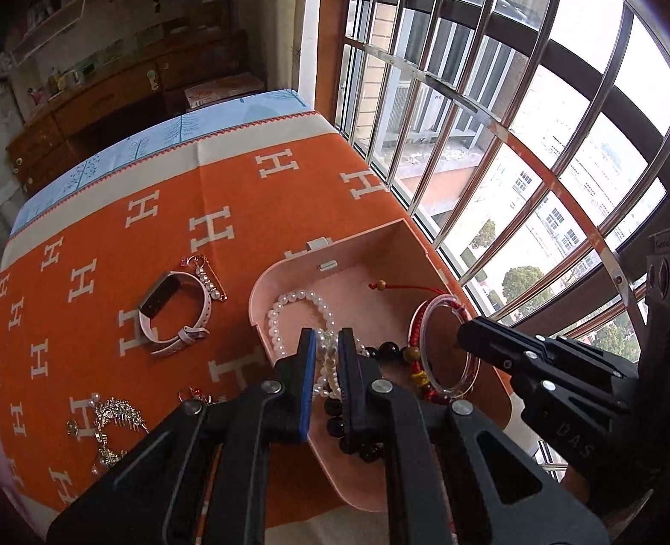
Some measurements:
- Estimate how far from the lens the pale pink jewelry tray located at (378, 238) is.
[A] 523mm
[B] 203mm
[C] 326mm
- B
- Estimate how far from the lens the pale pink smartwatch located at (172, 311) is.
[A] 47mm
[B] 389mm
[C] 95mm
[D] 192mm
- D
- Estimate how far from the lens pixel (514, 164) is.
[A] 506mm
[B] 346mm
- B
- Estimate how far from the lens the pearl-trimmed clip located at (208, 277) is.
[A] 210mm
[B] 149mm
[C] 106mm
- A
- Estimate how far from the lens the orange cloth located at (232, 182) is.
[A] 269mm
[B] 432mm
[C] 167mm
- A
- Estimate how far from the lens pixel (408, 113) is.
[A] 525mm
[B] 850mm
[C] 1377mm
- A
